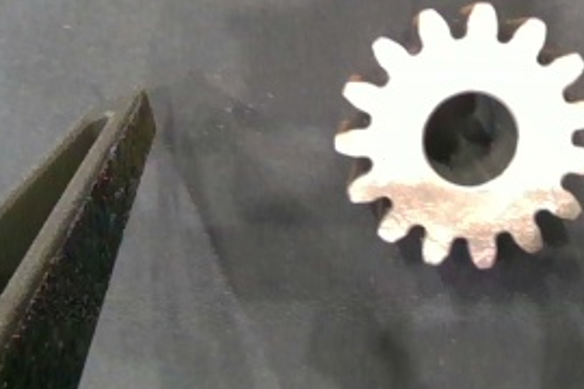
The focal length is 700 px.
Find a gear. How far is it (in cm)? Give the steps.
Location: (461, 65)
Edge pixels: (460, 239), (481, 2)
Size in the image = √((481 − 460)² + (239 − 2)²) = 238 px
True size ≈ 3.8 cm
Distance from the camera = focal length × true size ÷ size in the image = 700 × 3.8 ÷ 238 = 11.2 cm
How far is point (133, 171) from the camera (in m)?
0.117
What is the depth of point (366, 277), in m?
0.142
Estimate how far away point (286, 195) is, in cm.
13.9
